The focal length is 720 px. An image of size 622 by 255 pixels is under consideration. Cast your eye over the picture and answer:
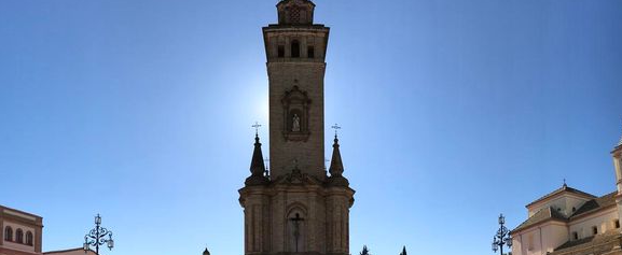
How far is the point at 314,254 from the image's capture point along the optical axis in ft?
156

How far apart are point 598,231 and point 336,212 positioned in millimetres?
27553

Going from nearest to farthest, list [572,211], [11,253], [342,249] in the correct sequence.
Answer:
[342,249] → [11,253] → [572,211]

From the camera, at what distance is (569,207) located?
69684 mm

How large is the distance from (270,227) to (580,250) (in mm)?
23775

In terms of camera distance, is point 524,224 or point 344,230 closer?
point 344,230

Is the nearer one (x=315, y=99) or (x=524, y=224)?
(x=315, y=99)

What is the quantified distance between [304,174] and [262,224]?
4435 mm

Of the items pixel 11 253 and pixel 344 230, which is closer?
pixel 344 230

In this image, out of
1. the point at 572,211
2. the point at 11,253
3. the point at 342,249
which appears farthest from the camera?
the point at 572,211

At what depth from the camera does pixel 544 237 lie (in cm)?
6895

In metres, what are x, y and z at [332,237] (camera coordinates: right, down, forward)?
(1.44, 7.49, 49.00)

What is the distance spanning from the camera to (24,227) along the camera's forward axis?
2402 inches

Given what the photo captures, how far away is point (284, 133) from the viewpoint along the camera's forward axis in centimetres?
5116

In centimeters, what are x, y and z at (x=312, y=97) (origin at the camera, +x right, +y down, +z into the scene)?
(6, -221, 5258)

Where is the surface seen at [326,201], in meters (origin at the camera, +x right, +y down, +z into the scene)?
(1.02, 5.15, 49.80)

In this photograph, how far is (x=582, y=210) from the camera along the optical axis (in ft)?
221

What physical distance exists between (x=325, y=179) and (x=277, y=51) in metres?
10.5

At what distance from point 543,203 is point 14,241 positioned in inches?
1983

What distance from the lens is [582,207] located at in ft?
225

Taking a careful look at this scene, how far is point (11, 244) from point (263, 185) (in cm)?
2487

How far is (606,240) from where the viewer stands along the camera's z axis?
55.9m

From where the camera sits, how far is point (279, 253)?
47.6 meters
